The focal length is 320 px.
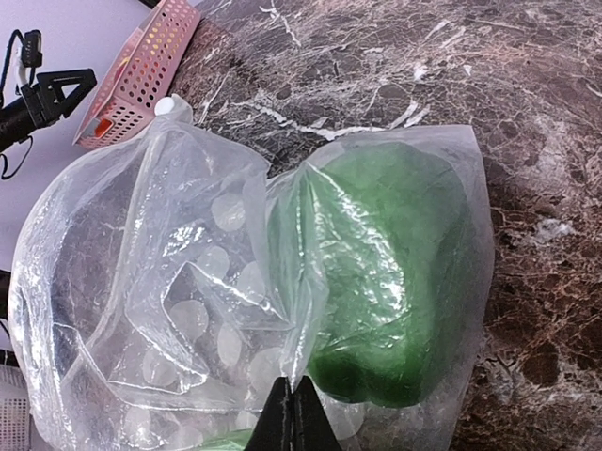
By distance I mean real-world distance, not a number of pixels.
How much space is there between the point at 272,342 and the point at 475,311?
101 millimetres

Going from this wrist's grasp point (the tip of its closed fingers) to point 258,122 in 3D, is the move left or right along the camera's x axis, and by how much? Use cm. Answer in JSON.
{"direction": "left", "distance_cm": 2.9}

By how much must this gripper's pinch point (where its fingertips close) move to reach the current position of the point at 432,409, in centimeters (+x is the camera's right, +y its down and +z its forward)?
(5.8, 2.4, 1.7)

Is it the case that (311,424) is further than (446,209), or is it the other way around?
(446,209)

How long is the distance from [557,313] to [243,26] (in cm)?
43.2

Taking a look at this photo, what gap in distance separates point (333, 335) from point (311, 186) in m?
0.046

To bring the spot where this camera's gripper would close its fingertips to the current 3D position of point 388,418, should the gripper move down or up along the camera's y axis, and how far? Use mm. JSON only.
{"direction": "down", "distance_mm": 32}

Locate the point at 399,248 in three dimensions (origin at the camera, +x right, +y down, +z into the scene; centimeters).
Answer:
(2.8, 0.6, 8.2)

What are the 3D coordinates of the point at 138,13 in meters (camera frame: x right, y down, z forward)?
(-0.409, -0.565, 0.660)

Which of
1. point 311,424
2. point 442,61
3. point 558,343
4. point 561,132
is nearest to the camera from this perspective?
point 311,424

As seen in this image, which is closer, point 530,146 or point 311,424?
point 311,424

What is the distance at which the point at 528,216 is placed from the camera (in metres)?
0.112

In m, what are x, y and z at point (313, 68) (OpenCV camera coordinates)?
(0.017, -0.126, 0.235)

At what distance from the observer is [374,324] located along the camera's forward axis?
0.085m

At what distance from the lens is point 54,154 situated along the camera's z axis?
1.973 ft

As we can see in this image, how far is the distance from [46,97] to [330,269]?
1.399 ft

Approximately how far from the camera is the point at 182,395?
6.95 inches

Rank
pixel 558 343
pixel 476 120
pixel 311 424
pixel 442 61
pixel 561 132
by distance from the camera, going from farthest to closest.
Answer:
pixel 442 61, pixel 476 120, pixel 561 132, pixel 558 343, pixel 311 424

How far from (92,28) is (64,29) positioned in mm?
75

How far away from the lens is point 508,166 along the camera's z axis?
0.123 meters

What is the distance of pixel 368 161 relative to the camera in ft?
0.307

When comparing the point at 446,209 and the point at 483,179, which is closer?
the point at 446,209

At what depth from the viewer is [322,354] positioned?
9.6 cm

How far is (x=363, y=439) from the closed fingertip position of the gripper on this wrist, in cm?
6.2

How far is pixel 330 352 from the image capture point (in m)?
0.094

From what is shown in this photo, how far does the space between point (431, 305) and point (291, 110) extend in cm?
19.2

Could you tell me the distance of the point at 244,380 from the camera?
164 millimetres
